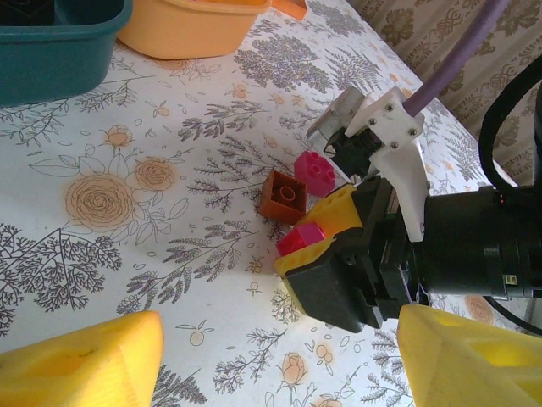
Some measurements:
Lateral offset direction of the teal tub at pixel (59, 61) relative to the TCP: left or right?

left

Would lining up on the magenta brick at pixel (306, 235) mean heading right?

yes

The teal tub at pixel (59, 61) — how far ahead of the fingertips along the approach axis? Round it. Write numbers in words.

fourteen centimetres

you're the gripper. is the brown-orange lego at pixel (283, 203) less than 8.1 centimetres from your fingertips?

no

How far above or below the gripper's pointing line does the teal tub at pixel (59, 61) sit in the in-hand camera? Round it. Write numbers in words.

up six centimetres

Tell me whether the jaws would still fall short of the magenta brick at pixel (306, 235) once pushed 30 centimetres along their axis.

no

